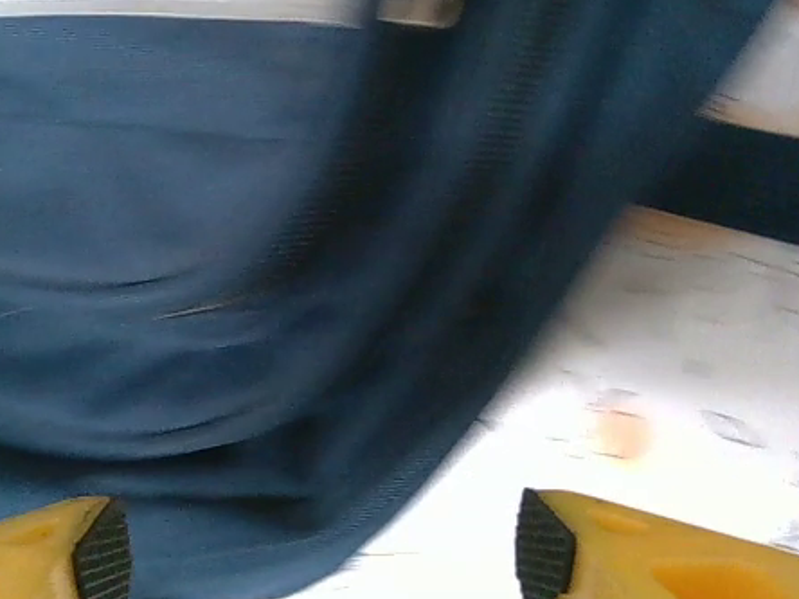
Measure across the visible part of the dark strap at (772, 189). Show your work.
True size ≈ 2.3 cm
Edges: (764, 234), (783, 137)
Size in pixels = √((783 − 764)² + (234 − 137)²) = 99 px
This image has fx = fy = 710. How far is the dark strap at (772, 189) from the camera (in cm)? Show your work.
Depth = focal length × true size / size in pixels = 710 × 2.3 / 99 = 16.5 cm
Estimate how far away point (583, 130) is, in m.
0.160
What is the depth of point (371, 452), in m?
0.172
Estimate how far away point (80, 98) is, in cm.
13.8
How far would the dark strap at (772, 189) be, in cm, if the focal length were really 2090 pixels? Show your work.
Depth = focal length × true size / size in pixels = 2090 × 2.3 / 99 = 48.6 cm
